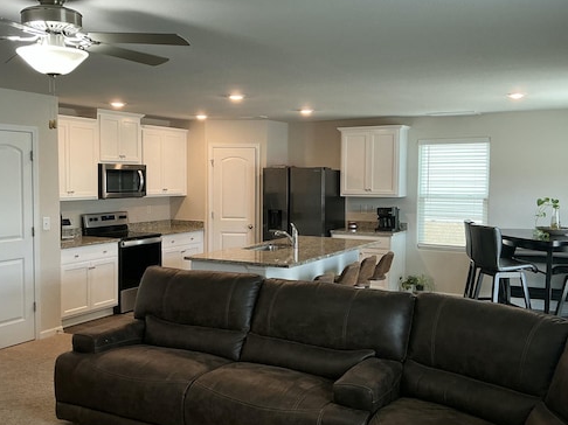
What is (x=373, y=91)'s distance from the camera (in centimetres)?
530

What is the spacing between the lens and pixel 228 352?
360cm

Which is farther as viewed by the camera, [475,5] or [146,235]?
[146,235]

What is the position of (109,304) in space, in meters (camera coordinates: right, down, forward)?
(-1.94, 1.02, 6.42)

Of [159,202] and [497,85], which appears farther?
[159,202]

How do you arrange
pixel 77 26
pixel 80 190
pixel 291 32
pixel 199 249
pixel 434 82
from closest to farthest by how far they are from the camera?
pixel 77 26, pixel 291 32, pixel 434 82, pixel 80 190, pixel 199 249

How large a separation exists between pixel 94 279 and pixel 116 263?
0.36 metres

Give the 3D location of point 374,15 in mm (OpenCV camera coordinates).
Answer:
(438, -953, 2837)

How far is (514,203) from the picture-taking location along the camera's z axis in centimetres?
717

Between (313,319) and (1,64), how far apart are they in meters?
2.76

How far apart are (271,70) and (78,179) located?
3056mm

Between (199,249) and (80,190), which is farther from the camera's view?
(199,249)

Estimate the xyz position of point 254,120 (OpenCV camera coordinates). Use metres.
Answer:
(-0.40, -1.23, 7.84)

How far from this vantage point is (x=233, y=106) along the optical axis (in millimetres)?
6416

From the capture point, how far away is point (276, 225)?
301 inches

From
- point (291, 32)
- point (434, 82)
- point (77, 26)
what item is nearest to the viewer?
point (77, 26)

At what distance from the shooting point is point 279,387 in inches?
121

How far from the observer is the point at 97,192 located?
6588 mm

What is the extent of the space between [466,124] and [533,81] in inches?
104

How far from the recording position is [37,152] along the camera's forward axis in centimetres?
544

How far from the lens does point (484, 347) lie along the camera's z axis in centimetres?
289

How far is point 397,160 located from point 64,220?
4.13 metres

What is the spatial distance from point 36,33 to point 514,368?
8.77ft
